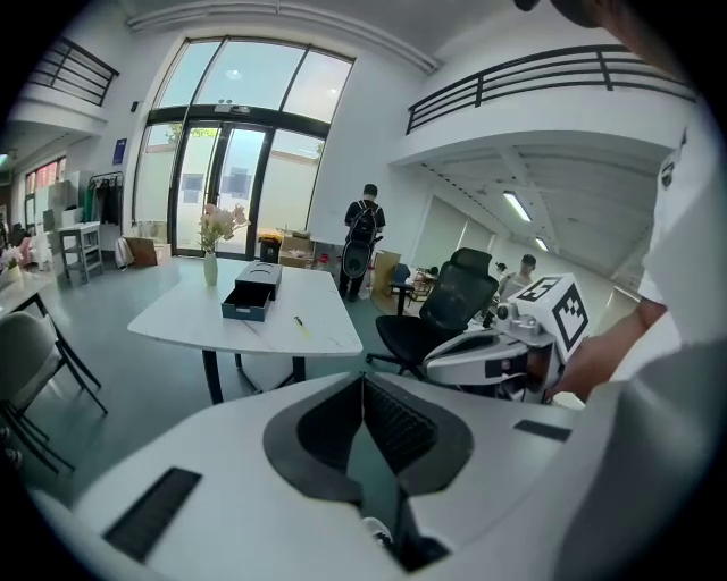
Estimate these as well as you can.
lens-to-box at (253, 292) distance: 0.56 m
pixel (327, 131) depth estimate: 2.37 m
extra depth of pixel (429, 252) over pixel (308, 186): 1.35 m
depth of pixel (222, 204): 2.32 m
pixel (492, 217) distance to camera: 4.28 m
